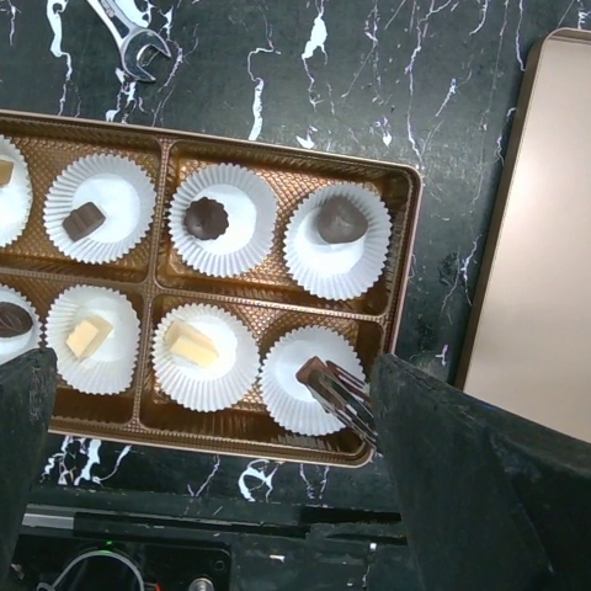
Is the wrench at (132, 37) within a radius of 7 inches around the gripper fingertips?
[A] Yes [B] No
[B] No

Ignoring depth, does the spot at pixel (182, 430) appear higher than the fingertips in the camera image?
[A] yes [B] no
[B] no

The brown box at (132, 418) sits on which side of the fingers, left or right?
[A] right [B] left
[B] left

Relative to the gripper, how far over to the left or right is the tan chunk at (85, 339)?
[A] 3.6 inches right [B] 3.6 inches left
[B] 3.6 inches left

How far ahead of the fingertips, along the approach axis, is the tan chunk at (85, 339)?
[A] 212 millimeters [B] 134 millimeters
[B] 134 millimeters

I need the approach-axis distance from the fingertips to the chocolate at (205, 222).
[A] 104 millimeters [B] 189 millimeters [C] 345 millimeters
[B] 189 millimeters

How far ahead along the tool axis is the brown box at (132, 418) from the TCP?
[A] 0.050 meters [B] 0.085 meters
[B] 0.085 meters

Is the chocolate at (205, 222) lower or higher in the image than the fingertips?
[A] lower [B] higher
[B] higher

